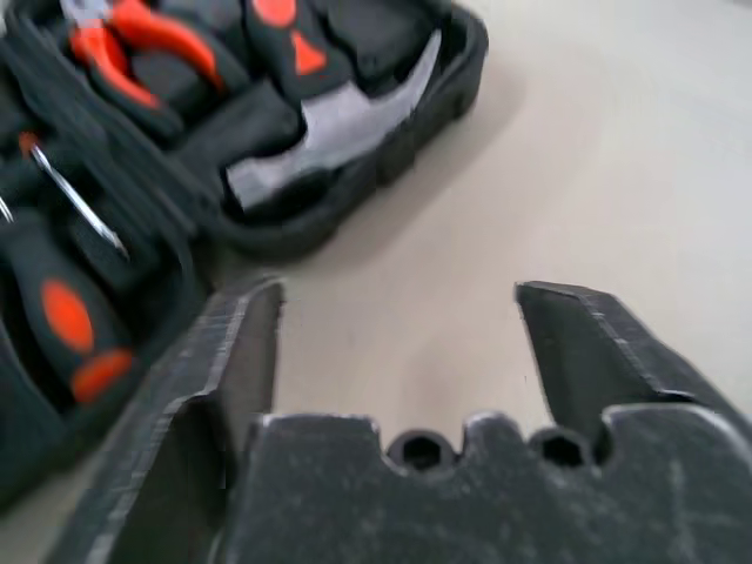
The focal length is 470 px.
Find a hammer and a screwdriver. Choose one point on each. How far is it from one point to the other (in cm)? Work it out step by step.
Hammer: at (348, 123), depth ≈ 17.5 cm
Screwdriver: at (82, 340), depth ≈ 14.8 cm
Offset in the image plane ≈ 11.5 cm
Depth offset = 17.5 - 14.8 = 2.7 cm
Distance = √(offset in the image plane² + depth offset²) = √(11.5² + 2.7²) = 11.8 cm
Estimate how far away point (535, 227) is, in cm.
17.1
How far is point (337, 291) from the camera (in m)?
0.171
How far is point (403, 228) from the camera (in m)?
0.179
